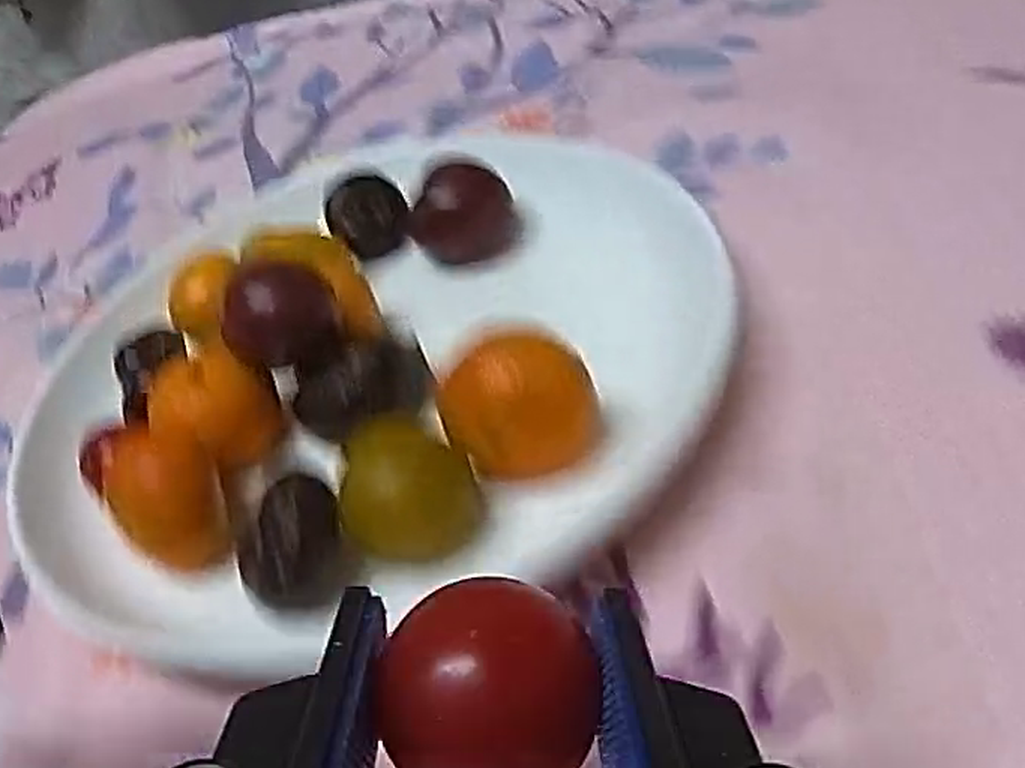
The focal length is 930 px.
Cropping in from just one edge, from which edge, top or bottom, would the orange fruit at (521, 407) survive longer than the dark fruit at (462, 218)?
top
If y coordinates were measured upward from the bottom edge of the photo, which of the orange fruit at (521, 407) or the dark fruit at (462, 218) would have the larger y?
the dark fruit
